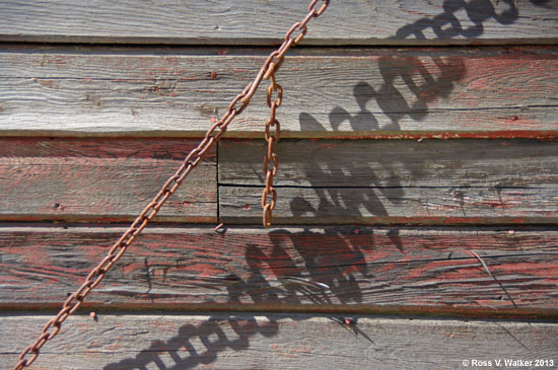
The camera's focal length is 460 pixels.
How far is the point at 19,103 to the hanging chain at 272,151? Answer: approx. 47.0 centimeters
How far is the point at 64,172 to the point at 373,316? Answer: approx. 63.3 centimeters
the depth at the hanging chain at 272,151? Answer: approx. 75.8 centimeters
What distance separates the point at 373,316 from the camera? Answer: approx. 87.9 centimeters
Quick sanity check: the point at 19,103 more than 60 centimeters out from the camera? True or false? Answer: true
